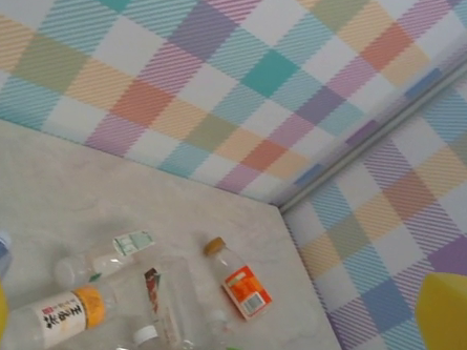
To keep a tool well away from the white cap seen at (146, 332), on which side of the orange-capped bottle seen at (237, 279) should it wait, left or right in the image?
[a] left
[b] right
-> b
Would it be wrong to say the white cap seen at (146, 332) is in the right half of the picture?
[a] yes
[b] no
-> a
